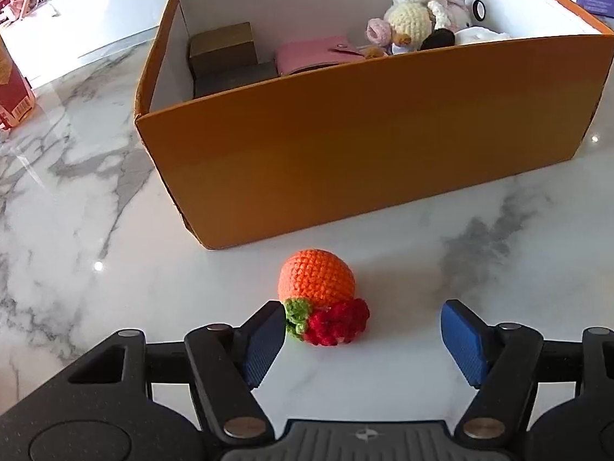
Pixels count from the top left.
The orange box located at column 278, row 156 vs the orange crochet fruit located at column 314, row 274: smaller in real life is the orange crochet fruit.
In image terms, the vertical direction the orange box located at column 278, row 156 must move to reach the orange crochet fruit located at column 314, row 274 is down.
